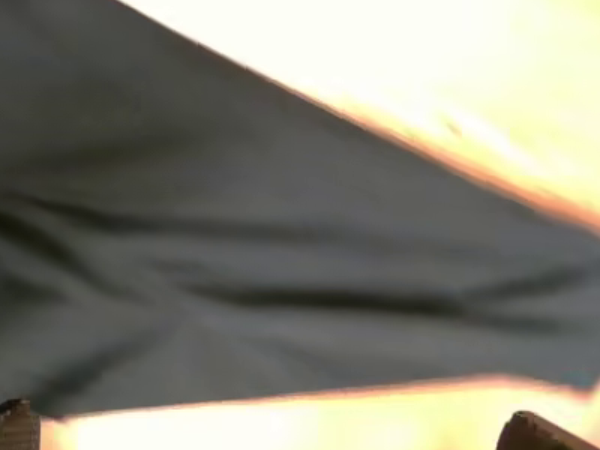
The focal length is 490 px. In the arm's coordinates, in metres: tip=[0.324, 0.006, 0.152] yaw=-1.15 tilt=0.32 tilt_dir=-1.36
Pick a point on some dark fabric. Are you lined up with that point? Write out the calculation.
Dark fabric: pixel (105, 233)
Spot straight below the gripper: (164, 161)
Error right in the picture ≈ -0.032 m
Error up in the picture ≈ -0.033 m
Picture right, in the arm's axes = (cos(yaw), sin(yaw)) = (cos(-1.15), sin(-1.15)) = (0.408, -0.913)
Picture up, in the arm's axes = (-sin(yaw), cos(yaw)) = (0.913, 0.408)
Move = error right × picture right + error up × picture up = -0.032 × (0.408, -0.913) + (-0.033) × (0.913, 0.408) = (-0.043, 0.016) m
Target = tip + move = (0.324, 0.006) + (-0.043, 0.016) = (0.281, 0.022) m
Distance to move = √((-0.043)² + 0.016²) = 0.046 m
Lined up (within 0.02 m)? 0.046 ≥ 0.02, so no
